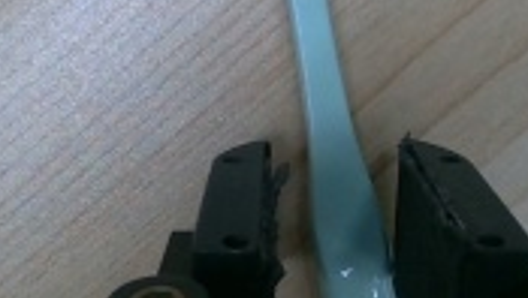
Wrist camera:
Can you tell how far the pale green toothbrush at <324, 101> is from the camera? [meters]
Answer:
0.101 meters
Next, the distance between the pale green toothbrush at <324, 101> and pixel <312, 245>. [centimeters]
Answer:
2.2 centimeters
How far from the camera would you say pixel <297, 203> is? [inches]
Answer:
3.8 inches
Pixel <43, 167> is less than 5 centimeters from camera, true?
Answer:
no
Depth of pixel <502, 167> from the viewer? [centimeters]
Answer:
11.0 centimeters
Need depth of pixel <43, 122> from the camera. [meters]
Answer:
0.110 meters
